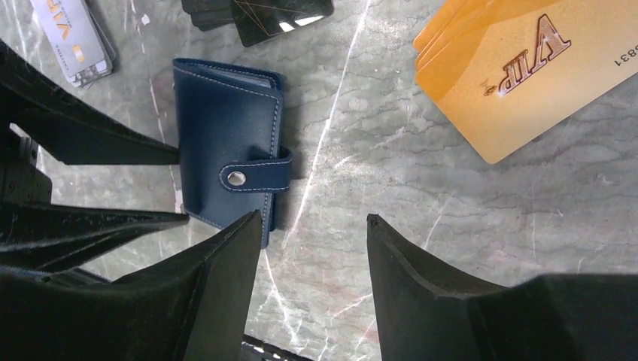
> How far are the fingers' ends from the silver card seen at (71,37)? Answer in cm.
Roughly 22.6 centimetres
